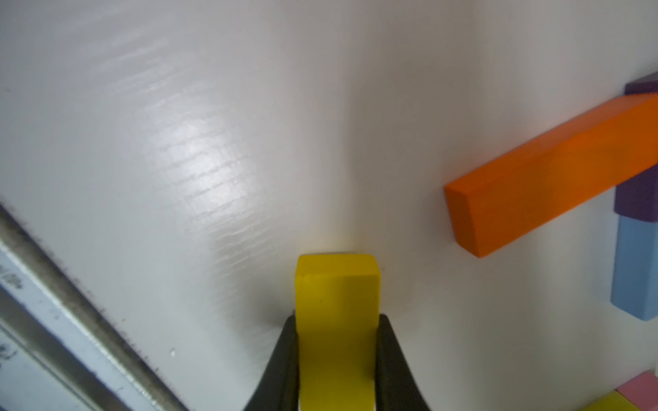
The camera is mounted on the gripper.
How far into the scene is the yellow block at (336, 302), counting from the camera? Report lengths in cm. 7.9 cm
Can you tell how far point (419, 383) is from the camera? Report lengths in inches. 5.1 in
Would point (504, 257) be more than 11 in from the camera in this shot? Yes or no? no
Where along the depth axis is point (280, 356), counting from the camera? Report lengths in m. 0.072 m
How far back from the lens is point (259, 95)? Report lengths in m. 0.074 m
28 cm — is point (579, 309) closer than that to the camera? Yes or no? yes
